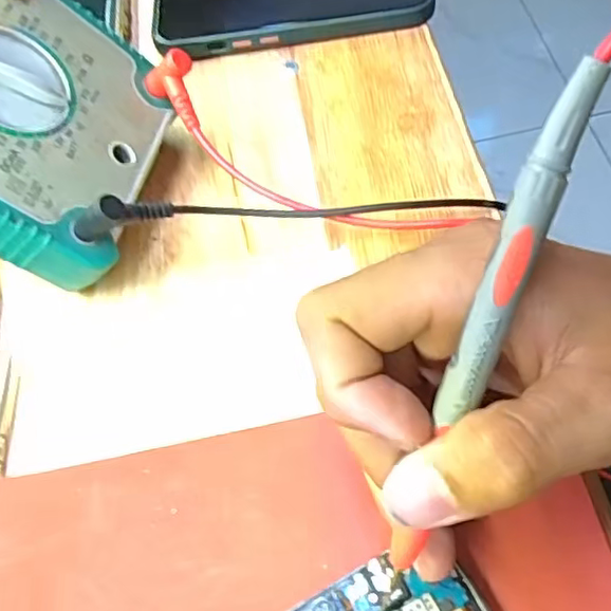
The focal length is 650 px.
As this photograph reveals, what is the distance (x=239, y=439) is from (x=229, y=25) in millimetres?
228

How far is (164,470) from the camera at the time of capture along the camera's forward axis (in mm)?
222

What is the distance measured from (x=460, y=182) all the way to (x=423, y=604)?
17.6 centimetres

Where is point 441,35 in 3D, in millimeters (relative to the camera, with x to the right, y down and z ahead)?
(320, -631, 1532)

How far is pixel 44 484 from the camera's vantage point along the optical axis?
228 mm

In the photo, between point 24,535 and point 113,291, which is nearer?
point 24,535

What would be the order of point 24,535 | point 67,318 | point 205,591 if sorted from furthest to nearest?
1. point 67,318
2. point 24,535
3. point 205,591

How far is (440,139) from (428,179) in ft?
0.078

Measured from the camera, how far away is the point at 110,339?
0.894ft

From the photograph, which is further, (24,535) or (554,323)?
(24,535)

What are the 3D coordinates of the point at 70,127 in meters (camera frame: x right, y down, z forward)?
(-0.090, -0.068, 0.264)

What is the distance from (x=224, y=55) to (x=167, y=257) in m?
0.132

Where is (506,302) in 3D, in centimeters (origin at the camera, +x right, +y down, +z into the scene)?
(4.4, -0.1, 13.8)

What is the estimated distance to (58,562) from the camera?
21.2 cm

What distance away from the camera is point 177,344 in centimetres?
26.6

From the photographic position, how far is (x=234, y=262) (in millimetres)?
280

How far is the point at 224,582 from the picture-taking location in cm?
19.8

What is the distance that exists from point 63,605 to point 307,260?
0.153 m

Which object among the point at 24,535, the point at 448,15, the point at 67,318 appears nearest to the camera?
the point at 24,535

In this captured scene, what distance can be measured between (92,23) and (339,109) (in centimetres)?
11.3

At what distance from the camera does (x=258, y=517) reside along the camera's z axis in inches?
8.12

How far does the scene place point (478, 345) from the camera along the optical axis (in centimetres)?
14.3

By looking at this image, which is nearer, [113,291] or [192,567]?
[192,567]
